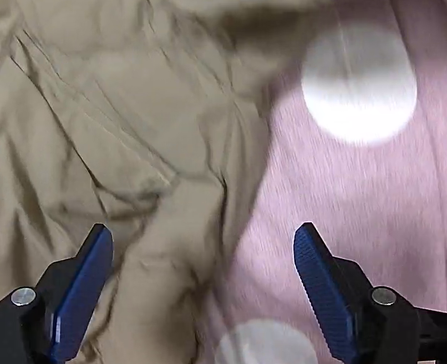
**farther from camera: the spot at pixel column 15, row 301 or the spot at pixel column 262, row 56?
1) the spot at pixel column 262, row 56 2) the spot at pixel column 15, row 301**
1)

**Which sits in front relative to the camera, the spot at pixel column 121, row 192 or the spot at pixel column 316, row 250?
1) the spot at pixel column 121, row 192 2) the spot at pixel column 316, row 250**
2)

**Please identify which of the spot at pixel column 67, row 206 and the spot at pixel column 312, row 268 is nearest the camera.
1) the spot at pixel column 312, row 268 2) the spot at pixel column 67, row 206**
1)

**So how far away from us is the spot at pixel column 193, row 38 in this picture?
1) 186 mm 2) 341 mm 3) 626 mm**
1)

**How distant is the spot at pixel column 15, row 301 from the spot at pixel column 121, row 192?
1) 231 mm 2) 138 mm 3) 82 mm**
2)

